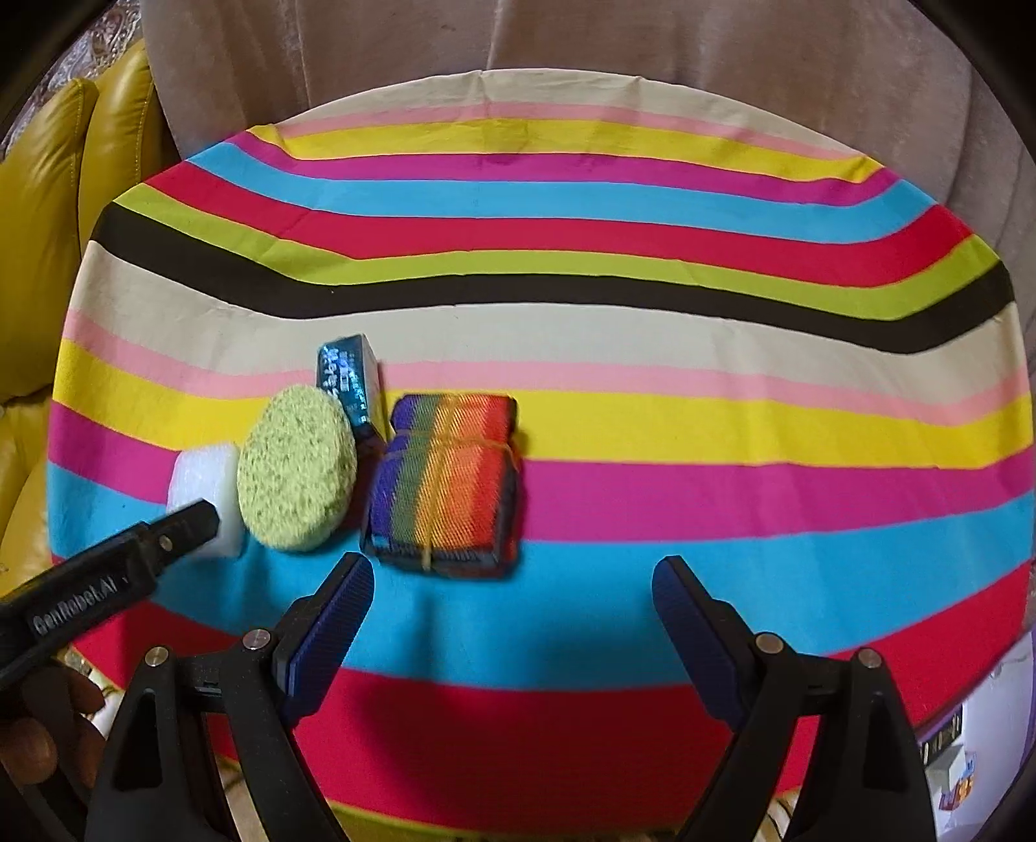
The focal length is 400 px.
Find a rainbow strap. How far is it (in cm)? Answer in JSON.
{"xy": [444, 495], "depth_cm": 14.8}
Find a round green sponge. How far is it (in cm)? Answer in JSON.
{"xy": [296, 466], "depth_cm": 15.9}
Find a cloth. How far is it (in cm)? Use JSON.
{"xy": [761, 361], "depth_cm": 22.9}
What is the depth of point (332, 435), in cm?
15.8
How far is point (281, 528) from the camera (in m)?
0.156
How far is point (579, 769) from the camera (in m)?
0.115
